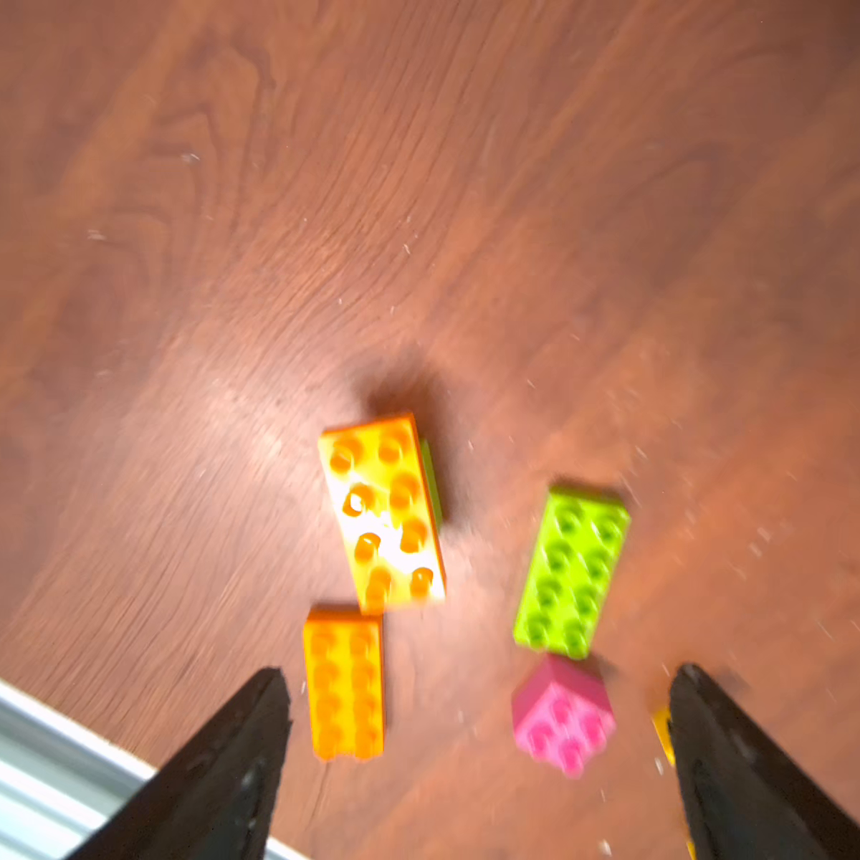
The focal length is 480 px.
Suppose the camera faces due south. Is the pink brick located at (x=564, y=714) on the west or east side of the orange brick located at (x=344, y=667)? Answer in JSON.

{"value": "west"}

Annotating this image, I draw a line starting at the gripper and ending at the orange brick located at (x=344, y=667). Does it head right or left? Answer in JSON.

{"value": "left"}

